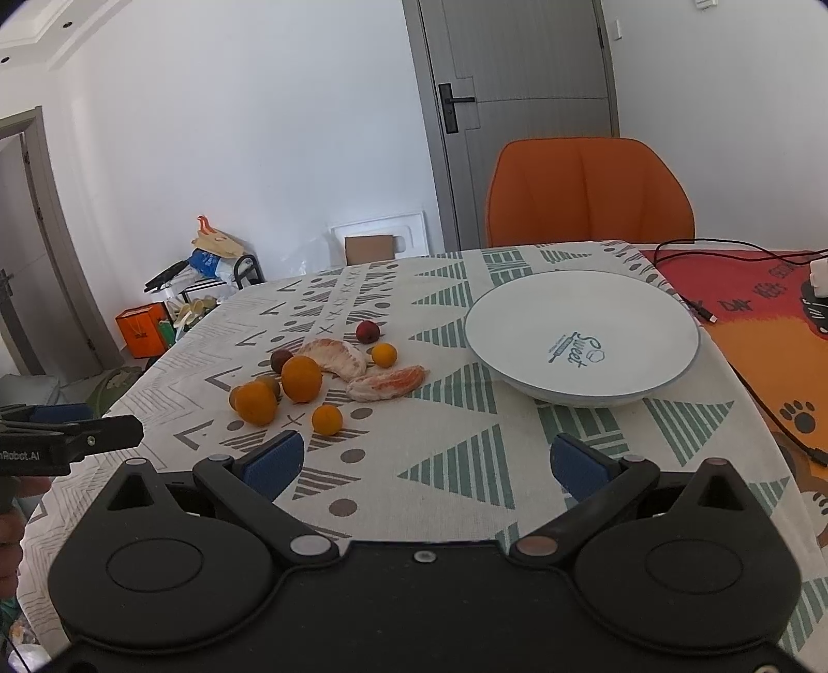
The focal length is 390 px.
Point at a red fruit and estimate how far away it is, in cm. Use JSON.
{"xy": [366, 330], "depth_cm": 39.3}
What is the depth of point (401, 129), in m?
1.520
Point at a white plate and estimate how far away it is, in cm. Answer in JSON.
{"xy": [570, 337], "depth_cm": 34.1}
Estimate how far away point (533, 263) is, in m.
0.497
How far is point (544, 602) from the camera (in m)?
0.043
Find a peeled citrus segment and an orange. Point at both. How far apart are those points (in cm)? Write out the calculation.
Peeled citrus segment: at (389, 384), depth ≈ 31.1 cm
Orange: at (300, 372), depth ≈ 32.3 cm
Difference across the image ≈ 7.9 cm
Depth difference = 32.3 − 31.1 = 1.2 cm
Total distance = √(difference across the image² + depth difference²) = √(7.9² + 1.2²) = 8.0 cm
